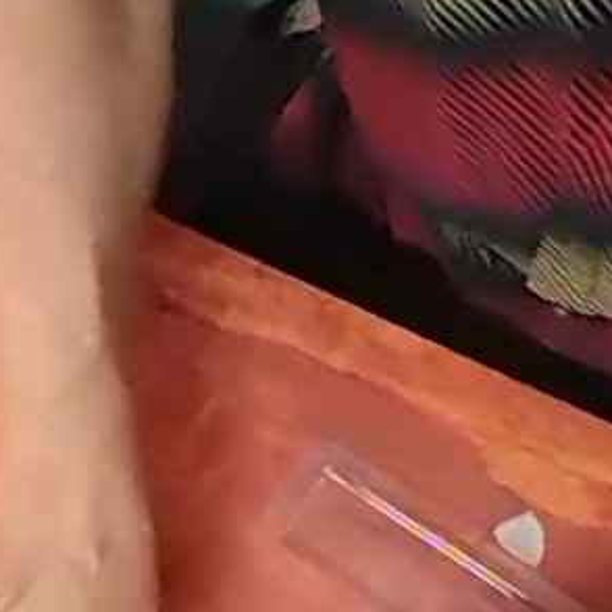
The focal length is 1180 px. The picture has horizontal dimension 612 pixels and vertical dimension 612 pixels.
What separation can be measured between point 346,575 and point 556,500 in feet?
0.252

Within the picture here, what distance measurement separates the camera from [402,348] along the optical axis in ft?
1.373

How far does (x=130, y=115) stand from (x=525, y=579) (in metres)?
0.197

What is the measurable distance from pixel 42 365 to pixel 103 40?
0.320ft

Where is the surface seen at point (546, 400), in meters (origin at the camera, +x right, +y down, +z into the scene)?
(0.085, 0.033, 0.410)

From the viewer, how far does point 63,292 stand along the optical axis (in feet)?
1.154

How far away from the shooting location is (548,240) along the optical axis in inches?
14.82

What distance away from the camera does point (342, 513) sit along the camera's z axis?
1.342 ft

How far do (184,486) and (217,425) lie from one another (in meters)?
0.024

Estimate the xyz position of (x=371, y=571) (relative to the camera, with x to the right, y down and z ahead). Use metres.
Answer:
(0.023, 0.091, 0.405)

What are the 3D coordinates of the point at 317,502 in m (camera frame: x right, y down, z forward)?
(0.004, 0.068, 0.410)

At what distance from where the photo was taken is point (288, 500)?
16.21 inches

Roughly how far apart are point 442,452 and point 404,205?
0.146 meters

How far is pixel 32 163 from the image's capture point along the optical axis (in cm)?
35.1

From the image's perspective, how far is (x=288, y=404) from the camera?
1.380 ft

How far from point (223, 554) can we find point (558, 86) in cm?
19.9

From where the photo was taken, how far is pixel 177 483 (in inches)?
16.64

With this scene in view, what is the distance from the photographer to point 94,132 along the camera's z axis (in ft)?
1.180
